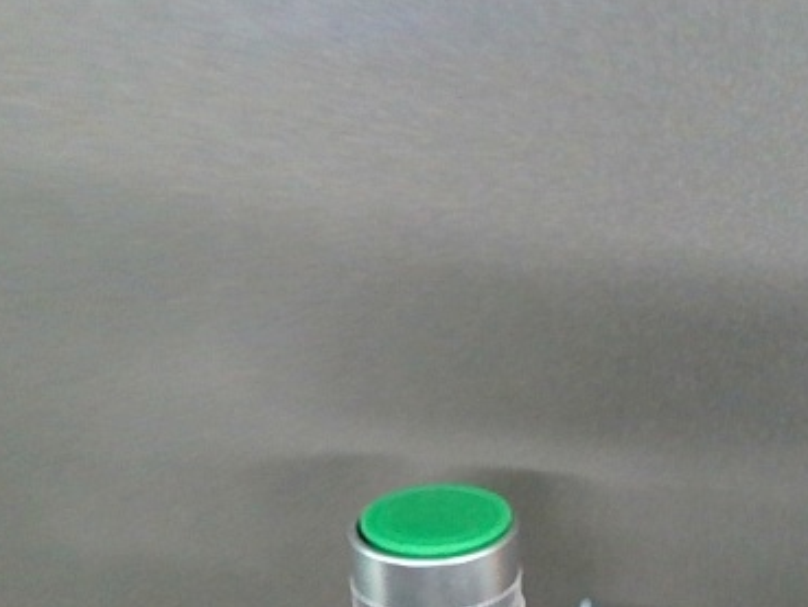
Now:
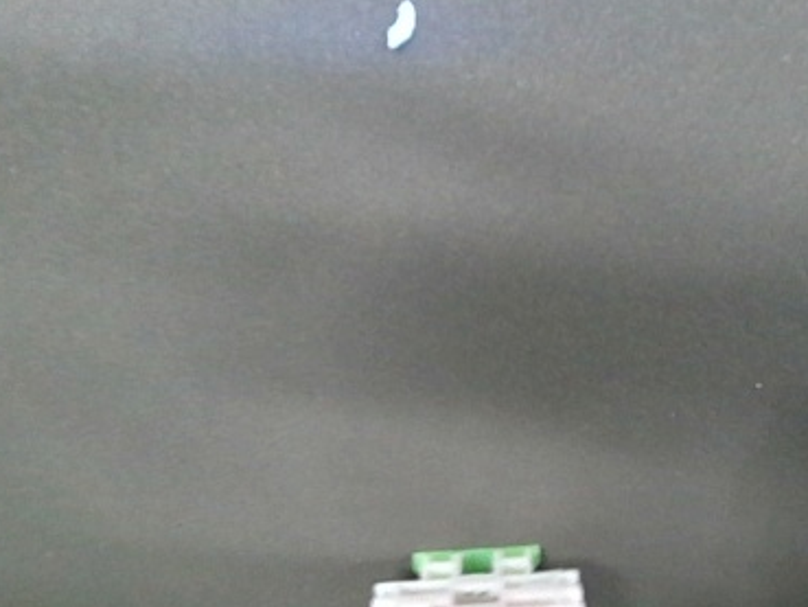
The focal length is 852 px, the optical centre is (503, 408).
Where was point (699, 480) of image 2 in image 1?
out of view
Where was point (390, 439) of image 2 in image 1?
out of view
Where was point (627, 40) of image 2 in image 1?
out of view
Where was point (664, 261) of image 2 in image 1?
out of view
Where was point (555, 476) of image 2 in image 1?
out of view
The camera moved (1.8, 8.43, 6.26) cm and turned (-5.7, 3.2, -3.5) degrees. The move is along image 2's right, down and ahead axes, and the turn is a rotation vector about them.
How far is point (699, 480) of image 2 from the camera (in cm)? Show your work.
Match in image 1: out of view, so can't triangulate
Depth: about 16.0 cm
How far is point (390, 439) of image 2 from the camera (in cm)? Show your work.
Match in image 1: out of view, so can't triangulate
Depth: about 15.4 cm
